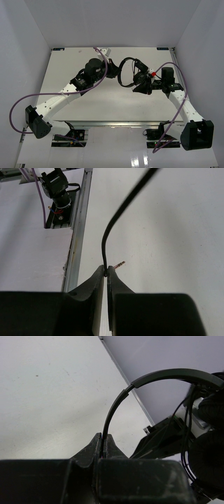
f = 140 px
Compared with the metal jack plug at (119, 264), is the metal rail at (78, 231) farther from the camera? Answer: Yes.
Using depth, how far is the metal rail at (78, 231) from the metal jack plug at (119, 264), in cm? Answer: 21 cm.
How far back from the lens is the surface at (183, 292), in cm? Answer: 32 cm.
